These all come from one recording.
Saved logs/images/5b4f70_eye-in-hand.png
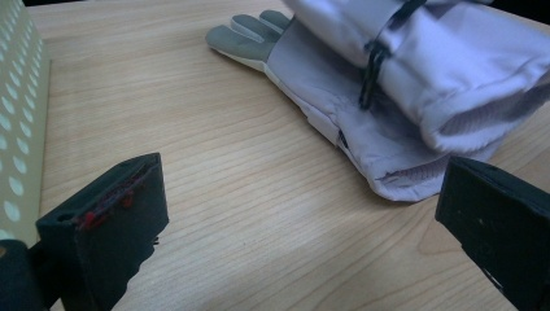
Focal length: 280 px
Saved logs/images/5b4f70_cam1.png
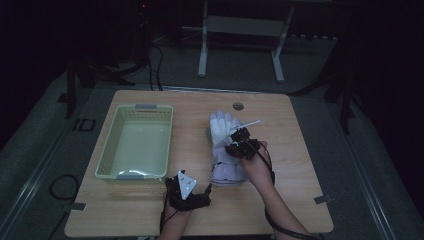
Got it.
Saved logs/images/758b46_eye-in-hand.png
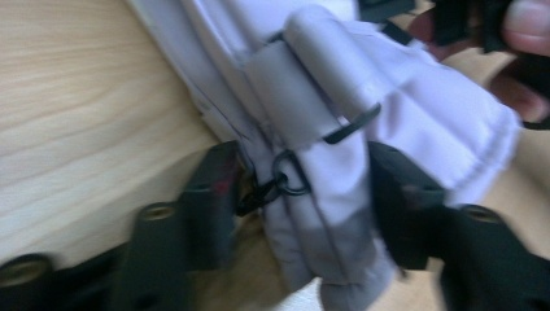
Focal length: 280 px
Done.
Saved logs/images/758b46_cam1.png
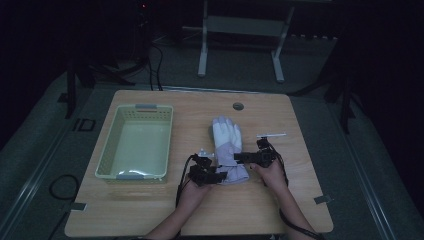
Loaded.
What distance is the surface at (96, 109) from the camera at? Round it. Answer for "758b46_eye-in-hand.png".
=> 4 inches.
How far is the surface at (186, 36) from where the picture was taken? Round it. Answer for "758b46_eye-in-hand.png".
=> 4 inches.
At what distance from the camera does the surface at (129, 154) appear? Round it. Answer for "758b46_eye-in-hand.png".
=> 4 inches.
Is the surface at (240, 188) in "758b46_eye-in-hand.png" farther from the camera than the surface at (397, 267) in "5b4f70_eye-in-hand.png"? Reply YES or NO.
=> NO.
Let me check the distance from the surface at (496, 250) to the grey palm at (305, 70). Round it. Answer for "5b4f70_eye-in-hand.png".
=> 6 inches.
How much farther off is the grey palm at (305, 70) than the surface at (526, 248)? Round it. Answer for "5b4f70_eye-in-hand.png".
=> 5 inches.
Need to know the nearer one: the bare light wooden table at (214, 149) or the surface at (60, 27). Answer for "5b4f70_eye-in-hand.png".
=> The bare light wooden table at (214, 149).
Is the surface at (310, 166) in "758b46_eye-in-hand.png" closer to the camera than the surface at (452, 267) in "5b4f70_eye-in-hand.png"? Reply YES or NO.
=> YES.
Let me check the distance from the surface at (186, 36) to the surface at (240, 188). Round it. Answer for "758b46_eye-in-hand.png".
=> 2 inches.
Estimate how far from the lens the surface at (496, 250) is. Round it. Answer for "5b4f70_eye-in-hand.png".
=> 3 inches.
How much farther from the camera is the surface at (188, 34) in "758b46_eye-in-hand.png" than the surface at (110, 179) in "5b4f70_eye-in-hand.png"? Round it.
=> 1 inch.
